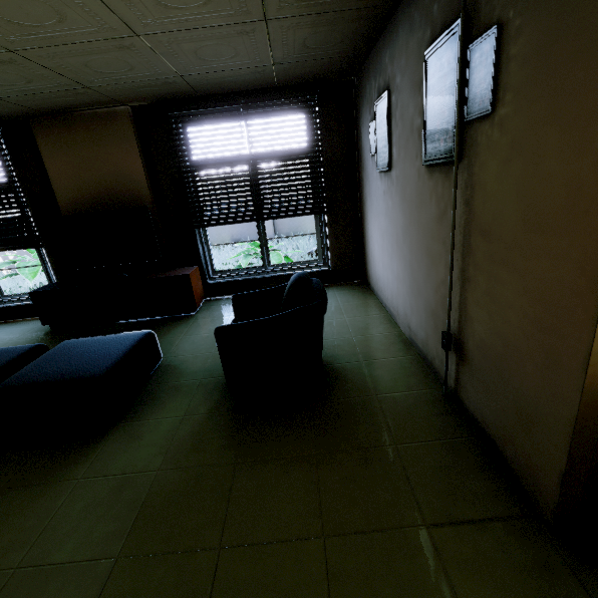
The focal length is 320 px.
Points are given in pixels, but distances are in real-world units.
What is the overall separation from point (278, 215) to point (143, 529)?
4.00 meters

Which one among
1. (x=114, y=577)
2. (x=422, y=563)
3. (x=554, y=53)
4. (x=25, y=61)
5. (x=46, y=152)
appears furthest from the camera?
(x=46, y=152)

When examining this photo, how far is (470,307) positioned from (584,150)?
104 cm

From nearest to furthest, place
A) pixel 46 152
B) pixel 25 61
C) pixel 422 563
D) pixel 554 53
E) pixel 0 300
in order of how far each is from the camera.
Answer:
pixel 554 53 < pixel 422 563 < pixel 25 61 < pixel 46 152 < pixel 0 300

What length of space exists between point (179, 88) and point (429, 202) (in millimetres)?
3351

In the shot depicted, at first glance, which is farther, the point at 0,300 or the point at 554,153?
the point at 0,300

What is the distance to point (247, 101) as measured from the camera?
4.27 metres

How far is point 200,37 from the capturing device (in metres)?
2.65

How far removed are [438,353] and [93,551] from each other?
2.43m

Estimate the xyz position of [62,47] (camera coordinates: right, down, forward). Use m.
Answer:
(-1.87, -1.99, 2.56)

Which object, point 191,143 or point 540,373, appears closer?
point 540,373

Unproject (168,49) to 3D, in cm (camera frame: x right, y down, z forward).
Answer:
(-114, -217, 280)

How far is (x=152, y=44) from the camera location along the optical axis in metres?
2.67

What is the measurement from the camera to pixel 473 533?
4.84 ft

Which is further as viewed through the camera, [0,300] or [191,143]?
[0,300]

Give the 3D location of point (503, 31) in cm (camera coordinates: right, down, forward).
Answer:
(89, -116, 138)

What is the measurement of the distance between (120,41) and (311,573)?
3750 millimetres

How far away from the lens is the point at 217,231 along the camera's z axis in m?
11.1

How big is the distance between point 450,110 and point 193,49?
235cm

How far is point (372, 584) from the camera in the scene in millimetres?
1338

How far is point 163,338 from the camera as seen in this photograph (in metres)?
3.94

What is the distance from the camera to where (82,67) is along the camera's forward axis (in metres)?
2.97

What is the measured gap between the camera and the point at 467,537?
1462 millimetres
